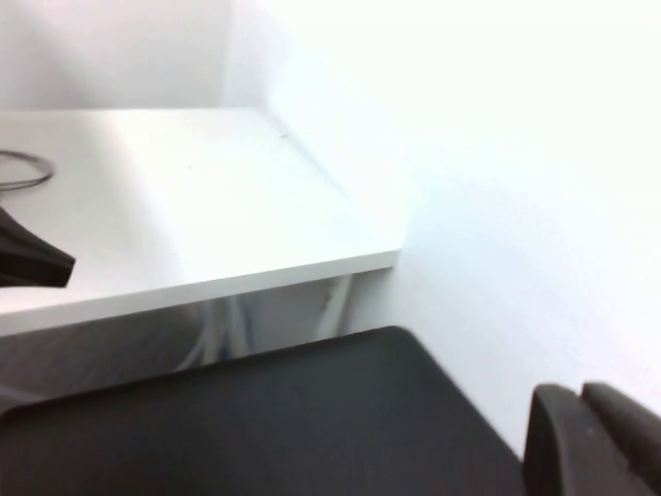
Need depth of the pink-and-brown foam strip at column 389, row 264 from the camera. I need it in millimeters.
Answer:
not in frame
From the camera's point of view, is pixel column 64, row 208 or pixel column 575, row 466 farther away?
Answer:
pixel column 64, row 208
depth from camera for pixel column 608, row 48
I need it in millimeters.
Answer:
628 mm
